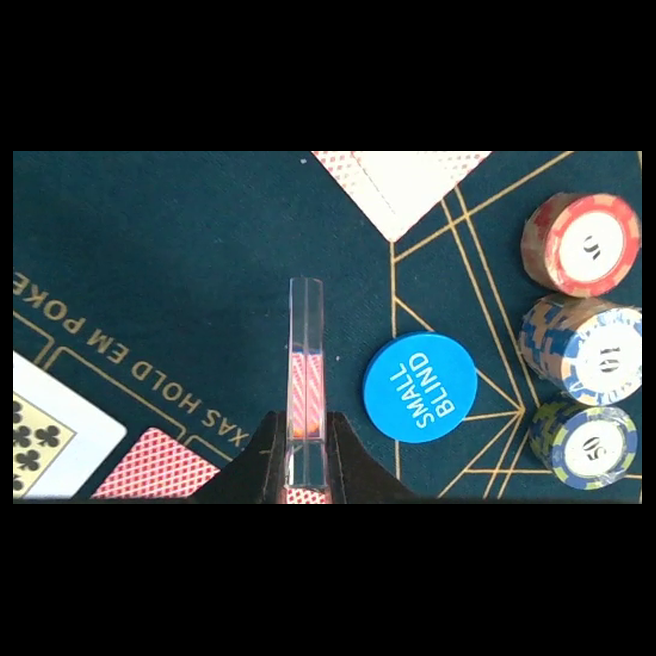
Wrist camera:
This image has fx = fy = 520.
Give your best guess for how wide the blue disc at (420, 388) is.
2.0 inches

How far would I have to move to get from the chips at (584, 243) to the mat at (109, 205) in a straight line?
About 7.1 inches, straight-line.

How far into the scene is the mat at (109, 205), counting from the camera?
7.3 inches from the camera.

